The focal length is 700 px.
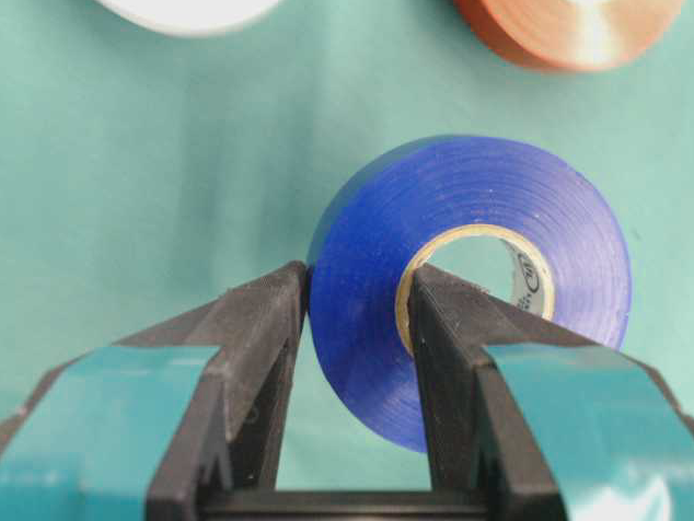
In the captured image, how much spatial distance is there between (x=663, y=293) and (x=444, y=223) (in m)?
0.15

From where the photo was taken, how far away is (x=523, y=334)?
0.10 metres

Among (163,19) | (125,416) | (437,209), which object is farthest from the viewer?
(163,19)

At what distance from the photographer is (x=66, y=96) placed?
7.85 inches

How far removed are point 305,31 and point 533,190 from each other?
0.335 feet

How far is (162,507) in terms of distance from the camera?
0.06 m

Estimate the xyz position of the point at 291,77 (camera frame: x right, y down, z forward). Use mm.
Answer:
(-17, -56, 213)

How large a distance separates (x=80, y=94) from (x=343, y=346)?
0.376 ft

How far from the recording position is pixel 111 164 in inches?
8.06

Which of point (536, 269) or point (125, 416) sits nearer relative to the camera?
point (125, 416)

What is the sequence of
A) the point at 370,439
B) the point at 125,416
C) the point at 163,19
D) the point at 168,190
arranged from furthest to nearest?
the point at 370,439, the point at 168,190, the point at 163,19, the point at 125,416

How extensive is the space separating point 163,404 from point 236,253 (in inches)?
5.70

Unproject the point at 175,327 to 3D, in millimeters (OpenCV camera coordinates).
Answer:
(-26, 10, 107)

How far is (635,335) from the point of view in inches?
9.97

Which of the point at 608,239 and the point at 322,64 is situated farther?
the point at 322,64

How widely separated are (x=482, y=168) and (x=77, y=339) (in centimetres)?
13.5

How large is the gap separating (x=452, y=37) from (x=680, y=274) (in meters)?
0.12

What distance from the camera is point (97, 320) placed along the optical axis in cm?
21.0

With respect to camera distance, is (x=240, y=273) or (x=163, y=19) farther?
(x=240, y=273)

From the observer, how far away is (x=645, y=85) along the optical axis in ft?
0.79

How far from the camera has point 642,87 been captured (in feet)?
0.79

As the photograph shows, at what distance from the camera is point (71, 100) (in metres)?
0.20

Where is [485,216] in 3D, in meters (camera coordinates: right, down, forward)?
(0.028, -0.009, 0.144)
